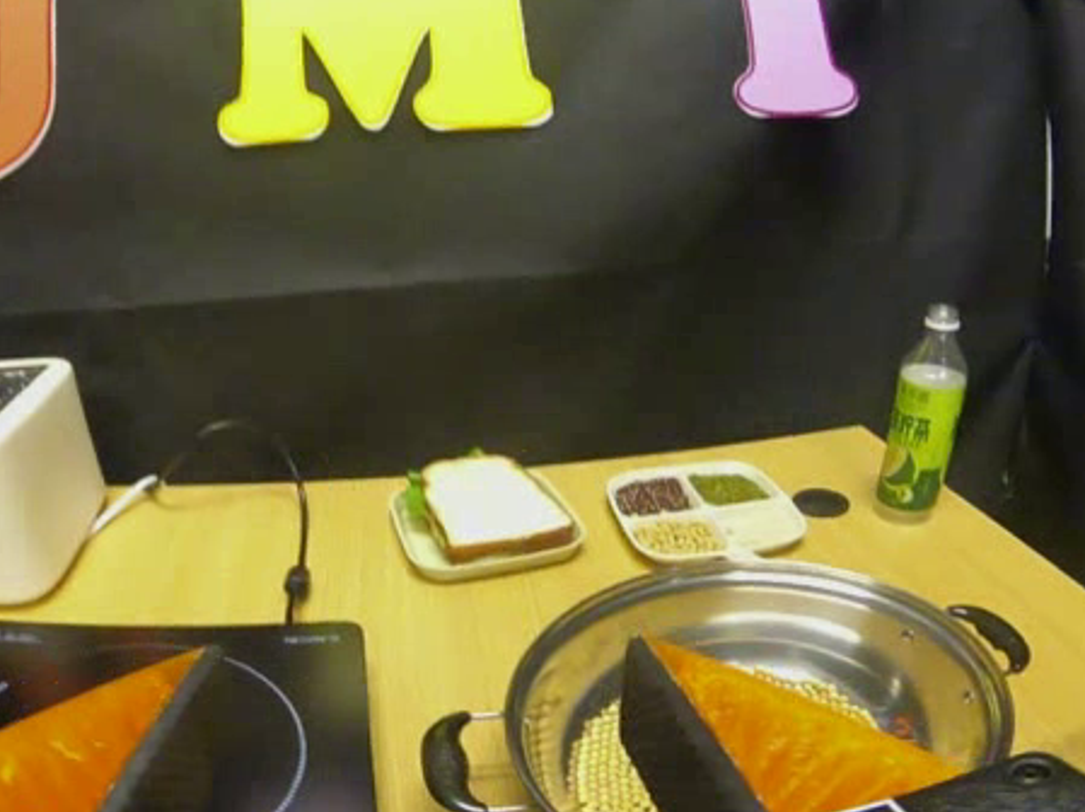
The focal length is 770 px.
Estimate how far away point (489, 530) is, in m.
0.57
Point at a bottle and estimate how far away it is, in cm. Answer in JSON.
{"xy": [933, 380], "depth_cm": 52.4}
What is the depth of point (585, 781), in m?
0.31
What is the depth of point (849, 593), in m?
0.40
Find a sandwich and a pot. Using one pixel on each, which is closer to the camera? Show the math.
Sandwich: at (494, 518), depth ~ 58.3 cm
Pot: at (837, 634), depth ~ 39.0 cm
Comparison: 39.0 < 58.3
Answer: pot
